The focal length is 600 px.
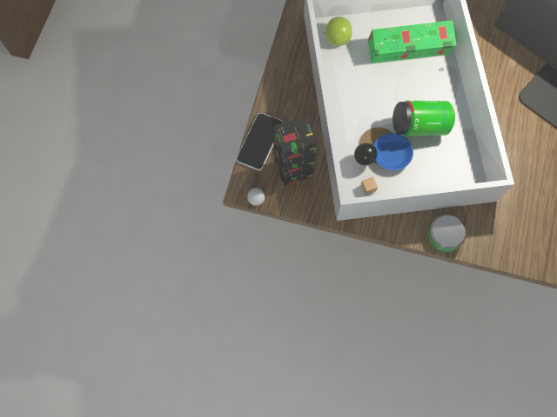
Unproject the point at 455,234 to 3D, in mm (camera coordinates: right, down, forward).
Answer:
(419, 61, 1417)

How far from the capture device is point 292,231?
2.097 metres

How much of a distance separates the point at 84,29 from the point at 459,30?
59.22 inches

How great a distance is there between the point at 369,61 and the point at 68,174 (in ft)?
3.908

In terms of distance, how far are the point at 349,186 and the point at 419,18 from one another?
1.756 ft

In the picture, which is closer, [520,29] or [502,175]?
[502,175]

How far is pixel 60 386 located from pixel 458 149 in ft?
4.711

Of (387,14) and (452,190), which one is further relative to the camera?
(387,14)

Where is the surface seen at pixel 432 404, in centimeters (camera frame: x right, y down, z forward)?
(49.0, 62.6, 190.8)

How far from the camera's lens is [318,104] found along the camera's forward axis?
5.088 feet

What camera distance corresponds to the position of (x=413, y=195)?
1.360 meters

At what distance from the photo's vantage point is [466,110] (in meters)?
1.556

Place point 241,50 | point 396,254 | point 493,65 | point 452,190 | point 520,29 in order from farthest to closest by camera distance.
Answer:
1. point 241,50
2. point 396,254
3. point 493,65
4. point 520,29
5. point 452,190

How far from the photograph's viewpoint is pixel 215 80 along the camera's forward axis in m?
2.293

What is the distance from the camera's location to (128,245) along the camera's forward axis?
2090 millimetres

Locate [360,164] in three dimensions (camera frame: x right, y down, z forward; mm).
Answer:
(208, -111, 1512)

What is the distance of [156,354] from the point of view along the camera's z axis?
1.970m

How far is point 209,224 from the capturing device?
6.921 ft

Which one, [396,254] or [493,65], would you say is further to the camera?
[396,254]

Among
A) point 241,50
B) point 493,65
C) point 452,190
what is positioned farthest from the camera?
point 241,50

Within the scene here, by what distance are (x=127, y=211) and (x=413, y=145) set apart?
3.552 feet

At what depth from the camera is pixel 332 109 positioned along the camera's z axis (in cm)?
156.2

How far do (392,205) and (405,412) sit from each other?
833 millimetres
